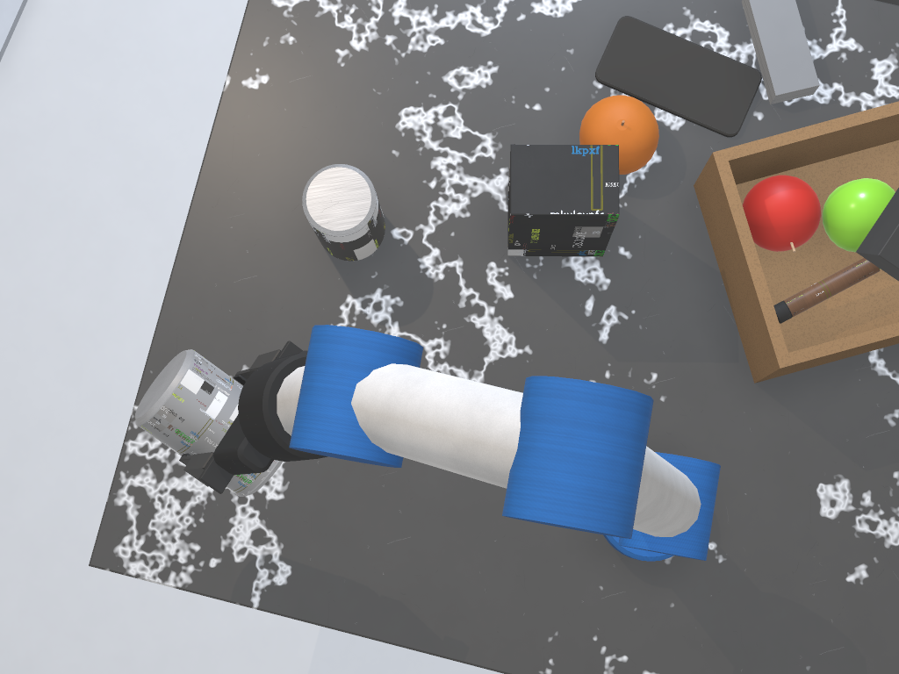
- Give the depth of the phone at <678, 76> relative to the camera. I need it in feet.
- approx. 4.6 ft
- Where along the depth axis is the marker at <824, 289>, counting from the camera? I need it in feet.
- approx. 4.3 ft
- So how far away from us is the can at <344, 211> in this picture? I need it in feet.
- approx. 4.1 ft
- Guess how far the surface at <889, 152> is from the lens. I need it in feet.
- approx. 4.5 ft
- please estimate depth for the box at <562, 199>
I need it in feet.
- approx. 3.9 ft
- Distance from the can at <344, 211> to the surface at <159, 444>? I need it in feet.
- approx. 1.0 ft
